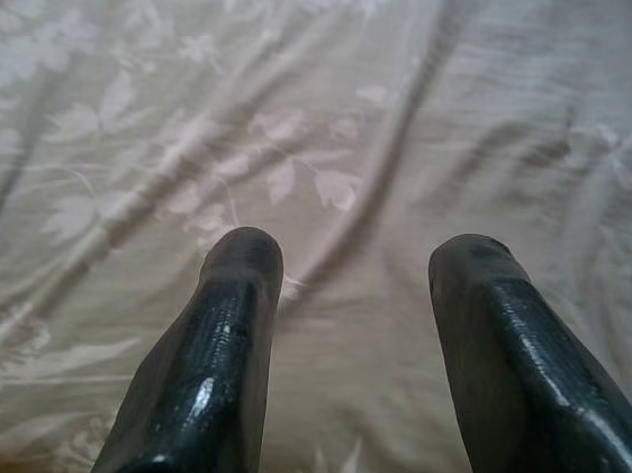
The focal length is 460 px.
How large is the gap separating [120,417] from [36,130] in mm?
359

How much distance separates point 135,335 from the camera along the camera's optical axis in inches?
11.66

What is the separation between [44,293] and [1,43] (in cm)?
22.8

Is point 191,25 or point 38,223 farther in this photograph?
point 191,25

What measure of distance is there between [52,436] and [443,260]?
288 mm

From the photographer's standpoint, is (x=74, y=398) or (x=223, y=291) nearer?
(x=223, y=291)

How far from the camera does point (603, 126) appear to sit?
36.8 cm

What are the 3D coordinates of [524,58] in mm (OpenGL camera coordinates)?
(185, 158, -394)

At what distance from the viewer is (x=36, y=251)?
0.312 metres

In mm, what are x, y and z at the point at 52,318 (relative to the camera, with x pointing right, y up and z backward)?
(-172, -53, -296)

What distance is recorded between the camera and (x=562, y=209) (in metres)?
0.339

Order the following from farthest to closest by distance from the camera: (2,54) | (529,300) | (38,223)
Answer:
(2,54), (38,223), (529,300)

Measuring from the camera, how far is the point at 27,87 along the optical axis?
361mm

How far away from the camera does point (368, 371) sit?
29.3 centimetres

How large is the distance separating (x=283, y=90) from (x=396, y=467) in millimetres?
289

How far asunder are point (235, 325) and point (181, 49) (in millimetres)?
376

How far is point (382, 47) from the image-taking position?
0.390 meters

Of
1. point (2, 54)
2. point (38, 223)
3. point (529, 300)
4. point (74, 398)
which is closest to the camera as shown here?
point (529, 300)

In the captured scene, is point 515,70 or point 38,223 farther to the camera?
point 515,70

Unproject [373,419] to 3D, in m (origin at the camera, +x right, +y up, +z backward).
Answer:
(0.036, -0.116, -0.285)

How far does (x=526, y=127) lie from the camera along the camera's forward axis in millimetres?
364

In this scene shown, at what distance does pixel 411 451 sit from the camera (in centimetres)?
28.2

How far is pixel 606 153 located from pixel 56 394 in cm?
43.5
